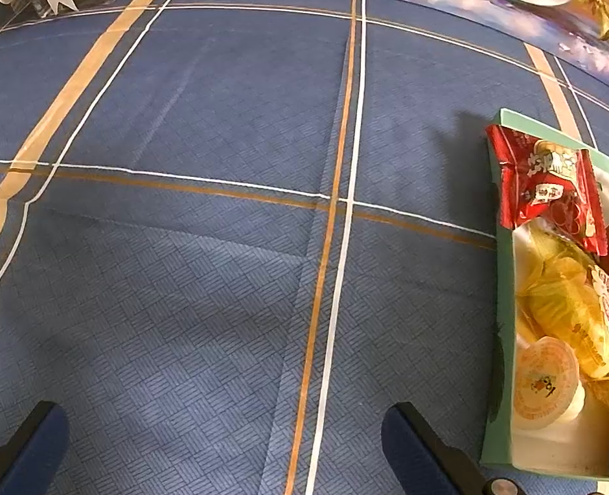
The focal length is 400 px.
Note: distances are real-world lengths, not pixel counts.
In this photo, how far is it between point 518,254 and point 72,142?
30.5 cm

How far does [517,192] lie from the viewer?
0.679 feet

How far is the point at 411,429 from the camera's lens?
0.093m

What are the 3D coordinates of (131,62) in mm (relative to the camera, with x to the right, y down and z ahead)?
(-141, -166, 297)

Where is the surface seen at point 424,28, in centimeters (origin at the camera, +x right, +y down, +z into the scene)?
(13.2, -22.3, 35.1)

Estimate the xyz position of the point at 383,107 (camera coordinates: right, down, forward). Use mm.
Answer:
(62, -104, 282)

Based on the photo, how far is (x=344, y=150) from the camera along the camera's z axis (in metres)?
0.258

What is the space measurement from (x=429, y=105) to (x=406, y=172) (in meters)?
0.078

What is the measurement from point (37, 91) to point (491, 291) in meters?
0.389

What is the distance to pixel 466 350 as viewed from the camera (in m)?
0.201

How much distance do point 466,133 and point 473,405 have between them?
193mm

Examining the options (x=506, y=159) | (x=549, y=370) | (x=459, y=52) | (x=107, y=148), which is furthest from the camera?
(x=459, y=52)

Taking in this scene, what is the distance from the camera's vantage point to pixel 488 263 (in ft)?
0.747

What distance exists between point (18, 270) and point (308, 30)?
308mm

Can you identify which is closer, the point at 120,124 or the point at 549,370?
the point at 549,370

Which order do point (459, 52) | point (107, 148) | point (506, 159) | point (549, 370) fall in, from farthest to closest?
1. point (459, 52)
2. point (107, 148)
3. point (506, 159)
4. point (549, 370)

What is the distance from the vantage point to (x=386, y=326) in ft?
0.670

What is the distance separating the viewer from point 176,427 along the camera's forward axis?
17.0cm

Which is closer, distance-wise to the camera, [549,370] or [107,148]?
[549,370]

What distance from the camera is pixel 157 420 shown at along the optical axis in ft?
0.560

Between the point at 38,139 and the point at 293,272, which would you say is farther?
the point at 38,139

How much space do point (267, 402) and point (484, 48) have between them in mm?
391

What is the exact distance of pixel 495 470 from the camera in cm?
16.6
